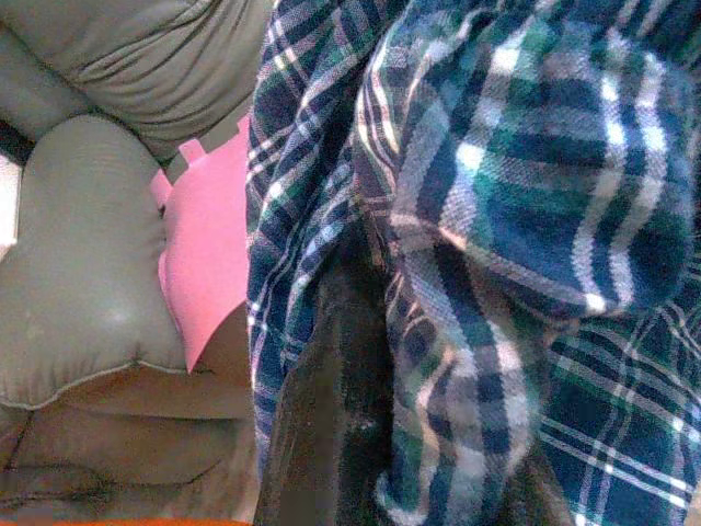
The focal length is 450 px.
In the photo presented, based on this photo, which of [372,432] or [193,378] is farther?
[193,378]

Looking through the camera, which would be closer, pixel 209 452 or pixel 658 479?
pixel 658 479

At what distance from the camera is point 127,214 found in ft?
2.345

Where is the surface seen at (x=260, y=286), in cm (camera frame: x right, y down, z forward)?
(-2.3, 0.6, 10.8)

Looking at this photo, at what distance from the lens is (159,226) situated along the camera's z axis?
741 millimetres

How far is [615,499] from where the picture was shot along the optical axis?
0.081 m

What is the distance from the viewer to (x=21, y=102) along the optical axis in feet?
2.821

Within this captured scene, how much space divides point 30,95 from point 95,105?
0.119 meters

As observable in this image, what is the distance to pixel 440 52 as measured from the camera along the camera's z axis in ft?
0.199

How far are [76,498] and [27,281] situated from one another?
415mm

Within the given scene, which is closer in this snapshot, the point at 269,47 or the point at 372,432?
the point at 372,432

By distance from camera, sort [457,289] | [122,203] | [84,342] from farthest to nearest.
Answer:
[122,203], [84,342], [457,289]

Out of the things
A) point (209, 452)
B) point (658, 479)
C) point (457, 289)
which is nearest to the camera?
point (457, 289)

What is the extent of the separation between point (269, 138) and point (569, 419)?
87 millimetres

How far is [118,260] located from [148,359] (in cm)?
16.3

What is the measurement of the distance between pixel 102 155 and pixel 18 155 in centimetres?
23.6

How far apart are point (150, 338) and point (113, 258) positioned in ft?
0.484

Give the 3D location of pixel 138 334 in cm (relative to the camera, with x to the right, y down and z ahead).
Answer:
(-27.0, 9.1, 55.5)

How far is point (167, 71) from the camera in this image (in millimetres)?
803

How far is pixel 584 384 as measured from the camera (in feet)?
0.286

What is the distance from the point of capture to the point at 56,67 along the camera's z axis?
0.816m

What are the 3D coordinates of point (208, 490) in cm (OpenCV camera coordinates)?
(-31.8, 49.8, 96.8)

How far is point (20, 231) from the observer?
69.2 centimetres
